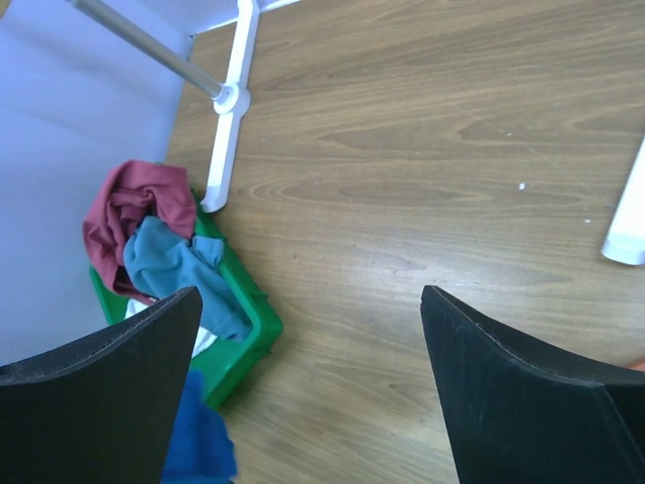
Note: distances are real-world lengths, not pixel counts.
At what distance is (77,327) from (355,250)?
0.54m

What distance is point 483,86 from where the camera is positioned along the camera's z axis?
424 mm

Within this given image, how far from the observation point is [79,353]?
86 mm

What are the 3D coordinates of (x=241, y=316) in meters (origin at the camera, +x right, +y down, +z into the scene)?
(-0.105, 0.090, 0.495)

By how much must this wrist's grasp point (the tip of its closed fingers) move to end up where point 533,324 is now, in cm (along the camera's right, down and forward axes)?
(19.5, 5.3, 20.7)

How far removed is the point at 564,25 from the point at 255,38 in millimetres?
465

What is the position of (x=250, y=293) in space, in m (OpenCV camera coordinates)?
(-0.094, 0.062, 0.497)

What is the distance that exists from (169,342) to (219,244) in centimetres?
39.7

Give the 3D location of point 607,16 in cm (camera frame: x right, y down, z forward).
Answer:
(26.6, -21.5, 37.0)

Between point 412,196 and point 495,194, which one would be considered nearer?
point 495,194

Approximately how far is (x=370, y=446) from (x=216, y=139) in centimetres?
49.1

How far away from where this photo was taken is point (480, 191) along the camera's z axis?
1.330ft

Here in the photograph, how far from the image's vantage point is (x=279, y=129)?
1.922 feet

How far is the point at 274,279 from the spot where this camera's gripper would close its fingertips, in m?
0.39

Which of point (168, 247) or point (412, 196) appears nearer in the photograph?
point (412, 196)

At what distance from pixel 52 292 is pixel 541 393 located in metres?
0.77

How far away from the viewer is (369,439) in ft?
1.38

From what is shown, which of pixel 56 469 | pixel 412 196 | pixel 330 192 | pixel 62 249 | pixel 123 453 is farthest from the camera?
pixel 62 249

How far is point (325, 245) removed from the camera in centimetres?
50.1

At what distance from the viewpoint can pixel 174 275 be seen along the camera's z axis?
0.51 m

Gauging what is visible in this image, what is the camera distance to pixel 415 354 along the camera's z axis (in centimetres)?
41.1

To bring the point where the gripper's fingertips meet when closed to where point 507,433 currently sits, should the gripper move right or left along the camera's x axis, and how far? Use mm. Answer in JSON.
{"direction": "right", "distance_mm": 43}

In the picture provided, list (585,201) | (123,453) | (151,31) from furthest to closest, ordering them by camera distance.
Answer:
(151,31)
(585,201)
(123,453)

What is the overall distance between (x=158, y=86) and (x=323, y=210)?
49.3cm

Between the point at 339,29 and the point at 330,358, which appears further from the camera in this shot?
the point at 339,29

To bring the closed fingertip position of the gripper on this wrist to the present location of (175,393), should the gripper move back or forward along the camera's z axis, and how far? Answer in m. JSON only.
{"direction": "back", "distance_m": 0.025}

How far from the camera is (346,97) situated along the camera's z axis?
528 millimetres
